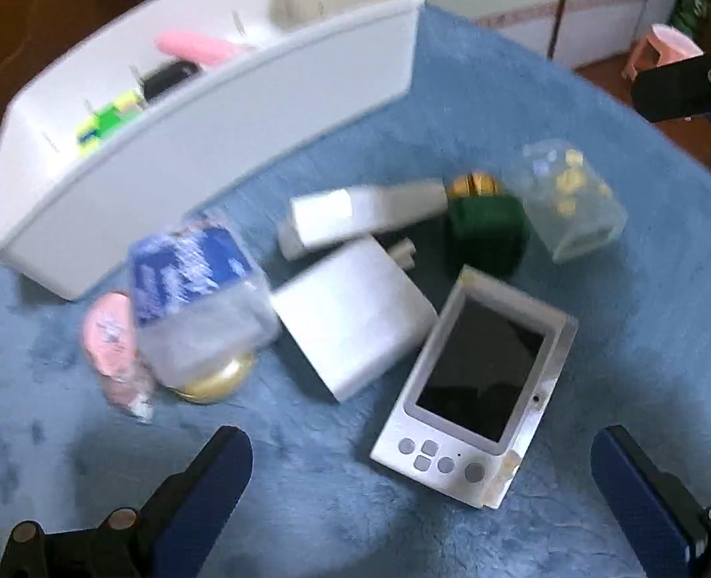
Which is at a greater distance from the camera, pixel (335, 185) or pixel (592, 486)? Pixel (335, 185).
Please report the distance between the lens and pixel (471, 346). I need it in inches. 6.0 inches.
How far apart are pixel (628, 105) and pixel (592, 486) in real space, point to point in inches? 62.9 inches.
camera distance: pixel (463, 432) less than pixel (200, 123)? Yes.
